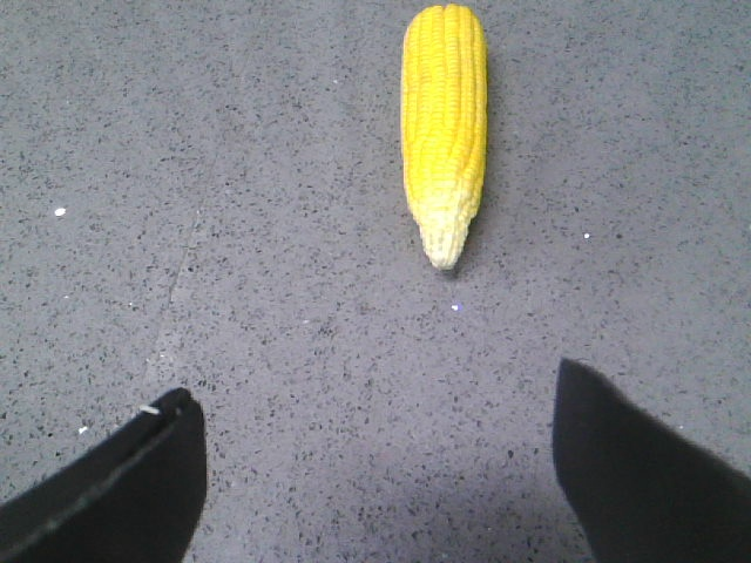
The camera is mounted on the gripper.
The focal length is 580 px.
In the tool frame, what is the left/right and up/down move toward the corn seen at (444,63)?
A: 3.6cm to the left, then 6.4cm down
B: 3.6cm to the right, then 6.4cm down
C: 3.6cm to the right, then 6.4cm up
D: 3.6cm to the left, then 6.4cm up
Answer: C
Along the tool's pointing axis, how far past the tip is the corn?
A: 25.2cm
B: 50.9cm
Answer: A
